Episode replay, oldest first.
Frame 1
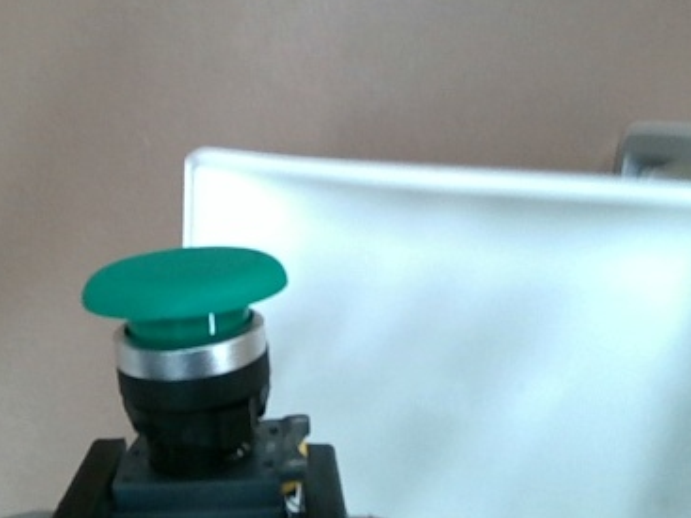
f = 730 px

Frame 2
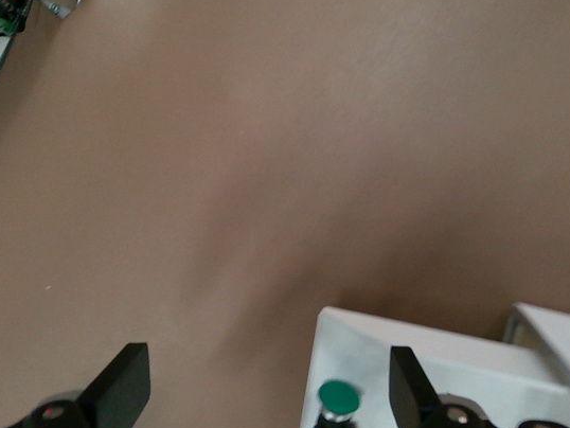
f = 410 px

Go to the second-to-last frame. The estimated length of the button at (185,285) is 3.5 centimeters.
